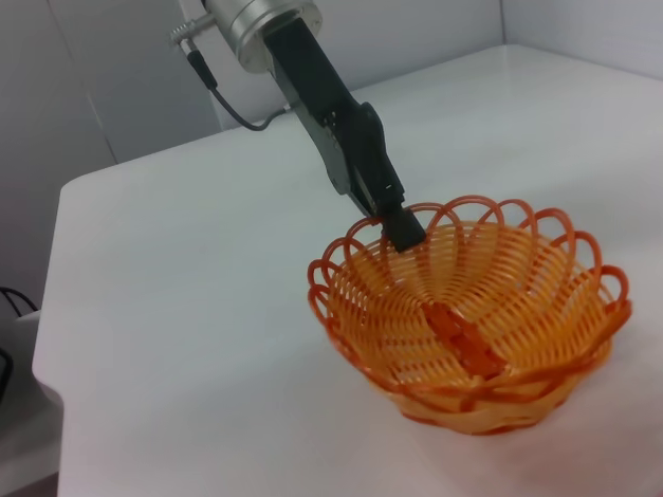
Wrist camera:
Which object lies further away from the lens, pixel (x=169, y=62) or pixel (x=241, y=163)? pixel (x=169, y=62)
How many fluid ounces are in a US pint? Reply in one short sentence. A US pint holds 16 US fluid ounces.
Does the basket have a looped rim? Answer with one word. Yes
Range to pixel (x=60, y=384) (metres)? 0.400
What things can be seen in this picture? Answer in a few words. Woven basket, reddish-orange object, robot gripper, cable, table, wall
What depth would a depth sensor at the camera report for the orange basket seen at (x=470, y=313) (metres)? 0.349
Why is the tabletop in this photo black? The tabletop isn't black; it's white.
